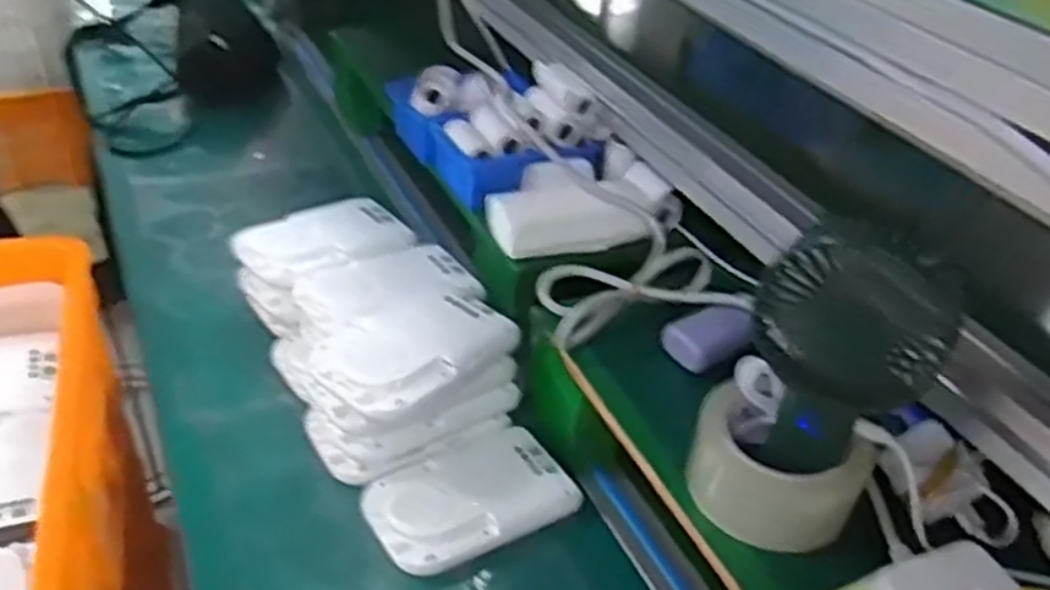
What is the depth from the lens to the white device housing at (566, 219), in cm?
78.6
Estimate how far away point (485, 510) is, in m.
0.661
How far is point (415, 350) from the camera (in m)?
0.655
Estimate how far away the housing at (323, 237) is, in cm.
81.6
